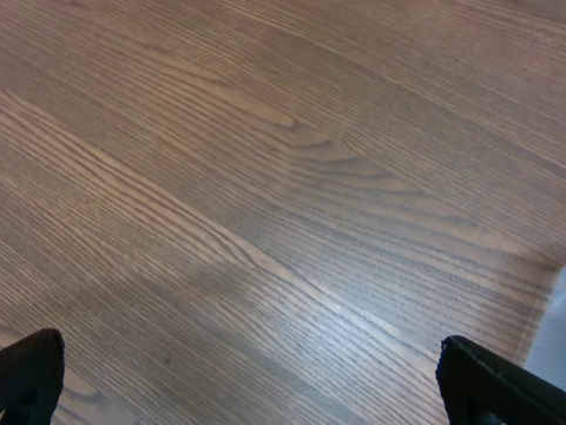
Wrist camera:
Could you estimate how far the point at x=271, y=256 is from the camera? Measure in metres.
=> The depth of the point at x=271, y=256 is 0.323m.
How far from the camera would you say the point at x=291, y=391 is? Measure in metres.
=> The picture puts the point at x=291, y=391 at a depth of 0.294m.
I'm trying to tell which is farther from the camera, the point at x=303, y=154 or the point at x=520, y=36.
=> Of the point at x=303, y=154 and the point at x=520, y=36, the camera is farther from the point at x=520, y=36.
